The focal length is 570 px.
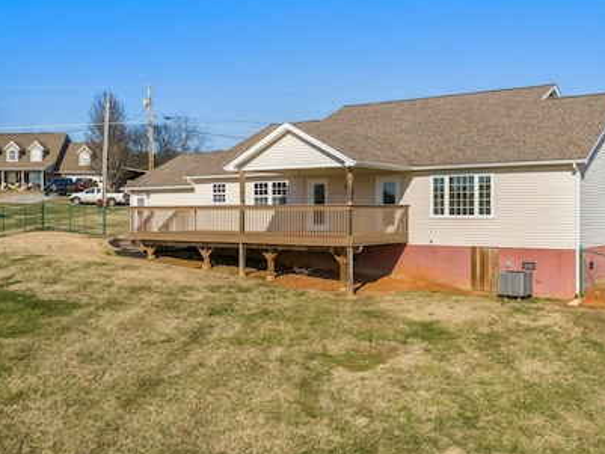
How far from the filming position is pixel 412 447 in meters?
8.11

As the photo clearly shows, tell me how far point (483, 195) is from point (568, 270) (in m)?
3.51

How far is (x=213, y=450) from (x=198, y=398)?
1773mm

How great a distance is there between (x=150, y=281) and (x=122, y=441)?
1074 cm

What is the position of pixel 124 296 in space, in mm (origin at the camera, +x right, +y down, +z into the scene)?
(-4958, 1946, 16673)

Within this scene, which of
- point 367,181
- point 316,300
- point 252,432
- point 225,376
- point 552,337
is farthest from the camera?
point 367,181

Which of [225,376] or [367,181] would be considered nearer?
[225,376]

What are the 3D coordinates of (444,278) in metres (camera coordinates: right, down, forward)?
(4.77, 1.72, 18.85)

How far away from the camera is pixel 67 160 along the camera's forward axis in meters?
68.1

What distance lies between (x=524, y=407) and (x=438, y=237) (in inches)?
400

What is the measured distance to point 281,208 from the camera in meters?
19.6

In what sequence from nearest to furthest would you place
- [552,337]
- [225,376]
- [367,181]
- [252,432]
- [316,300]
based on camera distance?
[252,432]
[225,376]
[552,337]
[316,300]
[367,181]

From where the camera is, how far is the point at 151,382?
34.6 ft

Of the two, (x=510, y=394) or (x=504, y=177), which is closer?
(x=510, y=394)

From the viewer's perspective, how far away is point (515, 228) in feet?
57.3

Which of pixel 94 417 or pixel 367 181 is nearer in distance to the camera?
pixel 94 417

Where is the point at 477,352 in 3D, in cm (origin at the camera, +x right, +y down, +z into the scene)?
(380, 272, 1214)

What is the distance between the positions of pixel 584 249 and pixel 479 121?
6.59m

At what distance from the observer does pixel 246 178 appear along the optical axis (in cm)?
2371

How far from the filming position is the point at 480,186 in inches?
714

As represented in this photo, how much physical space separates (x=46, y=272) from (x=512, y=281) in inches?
577

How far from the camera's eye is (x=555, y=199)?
16693mm

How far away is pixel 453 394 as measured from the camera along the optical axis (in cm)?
993
